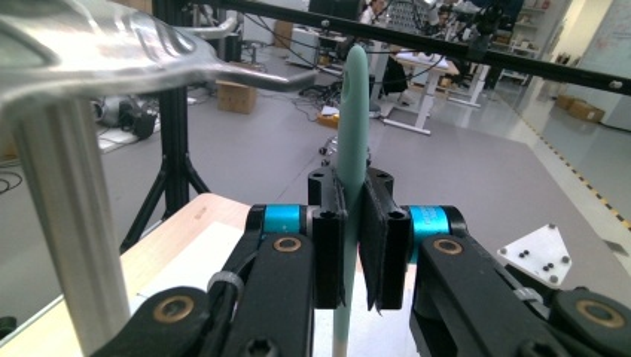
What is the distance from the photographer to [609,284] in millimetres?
1648

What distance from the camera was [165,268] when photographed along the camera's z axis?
50.5 cm

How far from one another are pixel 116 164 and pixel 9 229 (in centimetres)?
63.2

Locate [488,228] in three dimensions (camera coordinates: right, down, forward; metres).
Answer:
(1.044, 0.304, 1.939)

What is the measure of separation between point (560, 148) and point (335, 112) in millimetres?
2559

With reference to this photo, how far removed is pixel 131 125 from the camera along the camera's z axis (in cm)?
214.9

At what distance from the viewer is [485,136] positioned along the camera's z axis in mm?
3531

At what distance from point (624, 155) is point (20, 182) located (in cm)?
543.9

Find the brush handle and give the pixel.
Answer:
(351, 140)

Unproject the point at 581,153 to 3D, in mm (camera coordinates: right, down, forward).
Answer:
(2866, -260, 3457)

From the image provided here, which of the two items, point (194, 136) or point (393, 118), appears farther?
point (393, 118)

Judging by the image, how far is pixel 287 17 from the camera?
0.996m

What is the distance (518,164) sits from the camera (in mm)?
2957

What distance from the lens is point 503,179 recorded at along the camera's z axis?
2598 mm

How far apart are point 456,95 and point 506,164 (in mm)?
2246

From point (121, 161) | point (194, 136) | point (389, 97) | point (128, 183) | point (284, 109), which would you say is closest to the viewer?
point (128, 183)

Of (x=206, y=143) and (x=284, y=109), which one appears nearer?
(x=206, y=143)

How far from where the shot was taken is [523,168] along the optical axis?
287.9 cm
